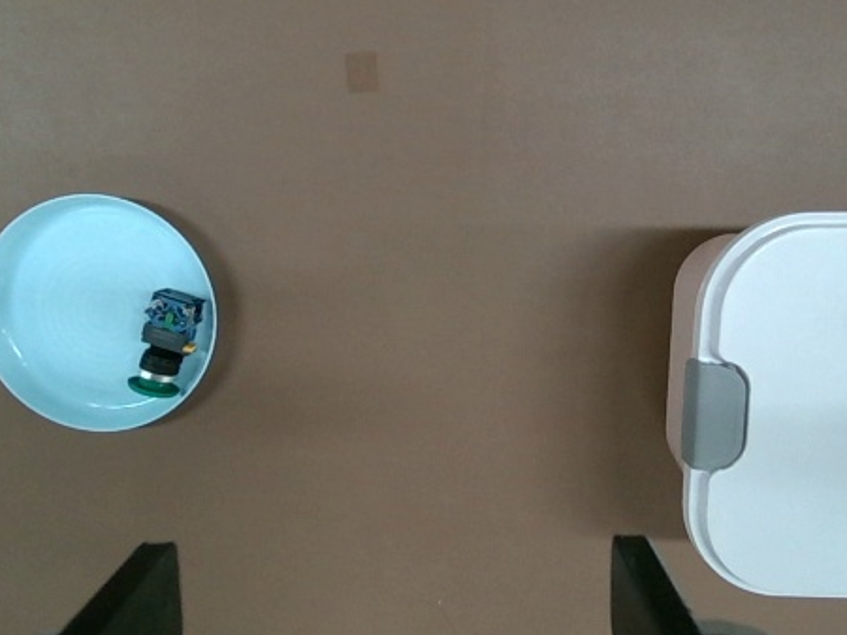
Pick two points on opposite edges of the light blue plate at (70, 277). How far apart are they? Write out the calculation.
Actual span ≈ 18.4 cm
Opposite edges: (95, 195), (95, 430)
Span in the image = 430 - 195 = 235 px
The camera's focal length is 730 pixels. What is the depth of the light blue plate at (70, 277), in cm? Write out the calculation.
Depth = focal length * actual span / span in the image = 730 * 18.4 / 235 = 57.2 cm
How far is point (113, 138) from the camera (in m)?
0.555
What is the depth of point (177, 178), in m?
0.559
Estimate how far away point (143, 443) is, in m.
0.589
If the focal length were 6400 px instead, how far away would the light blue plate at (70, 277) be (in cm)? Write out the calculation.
Depth = focal length * actual span / span in the image = 6400 * 18.4 / 235 = 501.1 cm
